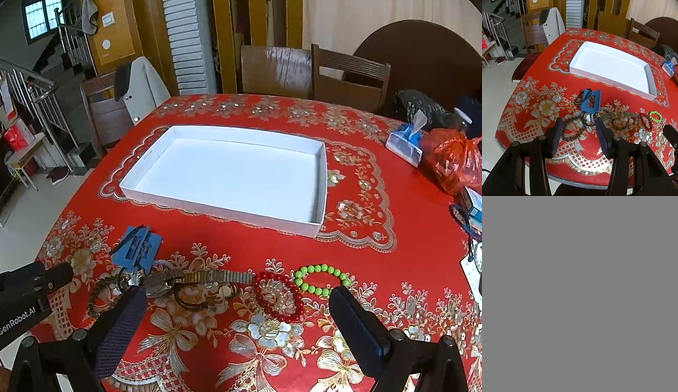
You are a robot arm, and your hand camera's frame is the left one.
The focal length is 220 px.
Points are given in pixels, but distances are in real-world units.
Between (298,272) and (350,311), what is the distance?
176mm

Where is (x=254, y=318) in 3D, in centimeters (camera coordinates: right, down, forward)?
(1.7, 14.0, 21.9)

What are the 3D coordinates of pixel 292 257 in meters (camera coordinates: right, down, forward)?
(0.068, 0.080, 0.273)

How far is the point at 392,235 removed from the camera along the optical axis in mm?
285

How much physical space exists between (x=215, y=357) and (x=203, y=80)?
1.28m

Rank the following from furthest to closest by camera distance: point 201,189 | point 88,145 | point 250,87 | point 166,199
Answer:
point 88,145 → point 250,87 → point 201,189 → point 166,199

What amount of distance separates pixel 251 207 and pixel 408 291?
27.8 centimetres

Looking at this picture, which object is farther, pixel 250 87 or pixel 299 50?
pixel 250 87

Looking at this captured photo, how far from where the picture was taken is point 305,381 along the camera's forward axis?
6.36 inches

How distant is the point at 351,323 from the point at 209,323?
18.8 cm

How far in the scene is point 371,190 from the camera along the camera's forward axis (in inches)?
14.01

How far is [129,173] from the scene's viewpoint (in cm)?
36.4

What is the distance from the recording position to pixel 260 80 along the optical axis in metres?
1.00

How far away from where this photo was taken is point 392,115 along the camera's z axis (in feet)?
2.47

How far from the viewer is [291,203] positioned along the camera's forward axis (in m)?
0.34

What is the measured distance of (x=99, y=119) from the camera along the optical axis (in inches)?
36.33

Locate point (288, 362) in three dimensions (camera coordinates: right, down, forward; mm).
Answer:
(54, 179, 179)

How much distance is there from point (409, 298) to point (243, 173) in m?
0.34

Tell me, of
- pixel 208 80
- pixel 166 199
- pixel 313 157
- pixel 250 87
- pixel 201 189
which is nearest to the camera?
pixel 166 199

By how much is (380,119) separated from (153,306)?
0.79 metres

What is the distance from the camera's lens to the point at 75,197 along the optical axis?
38.7 cm

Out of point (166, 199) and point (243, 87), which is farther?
point (243, 87)

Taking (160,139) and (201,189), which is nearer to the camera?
(201,189)
